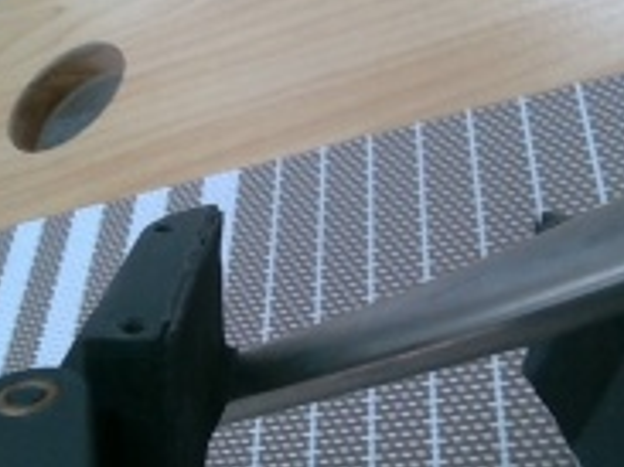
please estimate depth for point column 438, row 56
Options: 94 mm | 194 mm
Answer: 194 mm
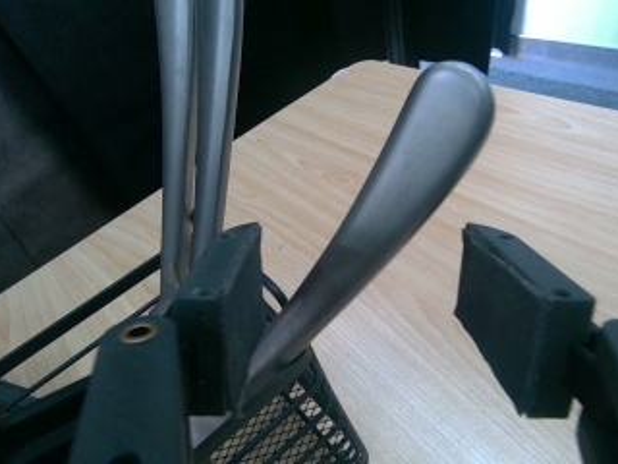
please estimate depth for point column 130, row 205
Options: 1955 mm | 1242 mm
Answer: 1242 mm
